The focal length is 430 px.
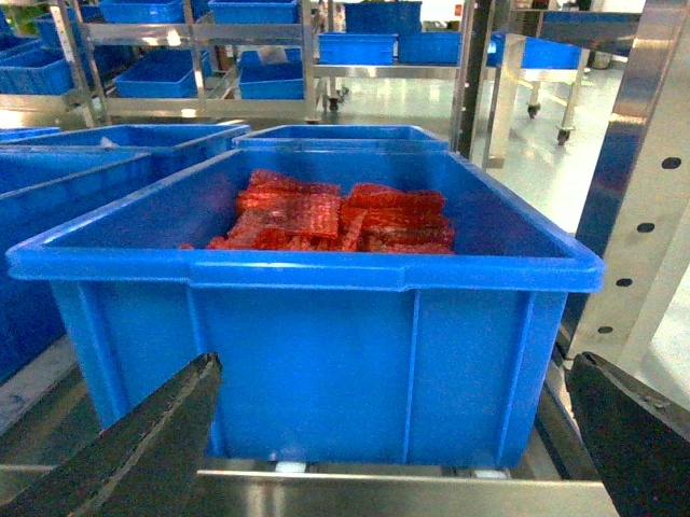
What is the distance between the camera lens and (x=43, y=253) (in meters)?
0.250

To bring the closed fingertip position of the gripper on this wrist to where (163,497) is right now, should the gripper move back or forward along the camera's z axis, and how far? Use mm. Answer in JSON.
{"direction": "back", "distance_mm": 25}

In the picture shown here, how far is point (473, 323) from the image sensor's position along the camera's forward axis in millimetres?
261

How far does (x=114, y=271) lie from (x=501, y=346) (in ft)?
0.767

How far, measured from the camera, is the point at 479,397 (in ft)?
0.940

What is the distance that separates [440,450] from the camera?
0.308 meters

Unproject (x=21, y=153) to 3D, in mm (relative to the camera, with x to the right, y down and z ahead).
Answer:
(-533, -183, 693)

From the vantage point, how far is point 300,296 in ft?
0.840

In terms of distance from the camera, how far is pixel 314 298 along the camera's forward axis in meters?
0.257

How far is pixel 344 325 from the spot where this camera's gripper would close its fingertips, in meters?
0.165

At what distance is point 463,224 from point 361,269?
33.1 cm

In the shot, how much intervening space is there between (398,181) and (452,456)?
0.486m

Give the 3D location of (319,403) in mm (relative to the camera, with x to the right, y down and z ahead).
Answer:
(-23, 93, 295)

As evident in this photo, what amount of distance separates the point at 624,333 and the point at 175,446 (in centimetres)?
38.6

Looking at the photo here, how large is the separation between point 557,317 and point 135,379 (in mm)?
278

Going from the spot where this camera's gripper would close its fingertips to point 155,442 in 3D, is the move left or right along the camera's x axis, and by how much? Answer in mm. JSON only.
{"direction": "left", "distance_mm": 42}

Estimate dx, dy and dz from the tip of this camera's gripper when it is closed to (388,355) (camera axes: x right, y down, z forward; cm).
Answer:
(1.4, 3.4, 17.3)

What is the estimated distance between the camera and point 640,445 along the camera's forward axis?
7.9 cm

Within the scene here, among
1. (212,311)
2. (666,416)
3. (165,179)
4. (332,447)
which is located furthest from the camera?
(165,179)

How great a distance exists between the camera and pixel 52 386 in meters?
0.372

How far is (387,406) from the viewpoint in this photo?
11.56 inches

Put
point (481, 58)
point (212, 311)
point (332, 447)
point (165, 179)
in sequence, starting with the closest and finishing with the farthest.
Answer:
point (212, 311)
point (332, 447)
point (165, 179)
point (481, 58)

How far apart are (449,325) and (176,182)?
0.329 m

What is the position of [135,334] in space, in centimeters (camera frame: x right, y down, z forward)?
(-13.9, 4.4, 27.7)

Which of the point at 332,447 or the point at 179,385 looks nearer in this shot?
the point at 179,385

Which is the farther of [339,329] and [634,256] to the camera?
[634,256]
